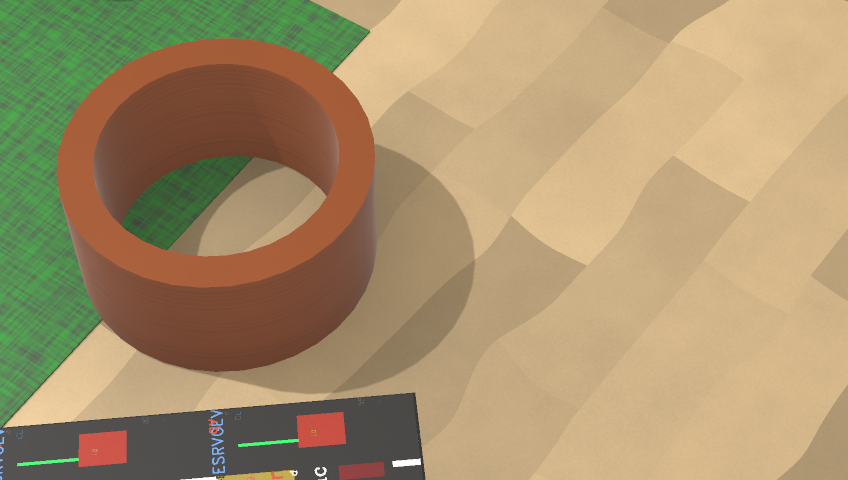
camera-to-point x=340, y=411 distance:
43.8 cm
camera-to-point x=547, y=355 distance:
51.8 cm
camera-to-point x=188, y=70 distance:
52.3 cm
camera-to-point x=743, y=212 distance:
55.3 cm
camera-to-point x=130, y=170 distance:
53.8 cm
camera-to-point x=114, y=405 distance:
50.6 cm
